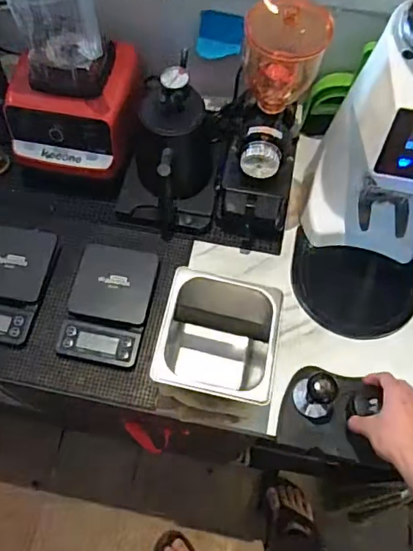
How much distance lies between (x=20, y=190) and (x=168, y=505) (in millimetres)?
923

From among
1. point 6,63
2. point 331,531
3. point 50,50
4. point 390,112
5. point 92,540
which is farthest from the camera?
point 92,540

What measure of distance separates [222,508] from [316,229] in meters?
0.867

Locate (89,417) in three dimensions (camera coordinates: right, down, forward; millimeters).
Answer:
(-332, 400, 1385)

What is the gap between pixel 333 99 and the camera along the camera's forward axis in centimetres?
87.2

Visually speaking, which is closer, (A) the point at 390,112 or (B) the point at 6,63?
(A) the point at 390,112

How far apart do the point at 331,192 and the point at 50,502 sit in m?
1.140

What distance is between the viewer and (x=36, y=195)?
85.3 cm

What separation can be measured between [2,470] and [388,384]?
45.61 inches

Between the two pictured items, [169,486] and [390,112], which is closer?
[390,112]

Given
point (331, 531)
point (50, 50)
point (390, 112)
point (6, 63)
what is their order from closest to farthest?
point (390, 112)
point (50, 50)
point (6, 63)
point (331, 531)

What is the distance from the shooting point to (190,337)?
0.767 meters

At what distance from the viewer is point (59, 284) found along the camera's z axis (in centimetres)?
78.3

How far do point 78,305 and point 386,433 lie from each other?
1.566 feet

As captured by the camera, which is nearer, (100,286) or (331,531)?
(100,286)

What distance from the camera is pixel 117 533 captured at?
1.300 meters

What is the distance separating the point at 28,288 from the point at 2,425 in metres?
0.799

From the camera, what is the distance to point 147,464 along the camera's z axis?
52.75 inches

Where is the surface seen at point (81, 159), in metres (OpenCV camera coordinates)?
(-0.205, -0.189, 0.798)

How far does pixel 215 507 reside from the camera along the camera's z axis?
1329 mm

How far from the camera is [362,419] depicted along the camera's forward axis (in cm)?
68.0

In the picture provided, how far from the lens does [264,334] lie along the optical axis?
2.273ft

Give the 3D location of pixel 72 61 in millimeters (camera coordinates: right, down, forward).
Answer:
(-200, -317, 727)
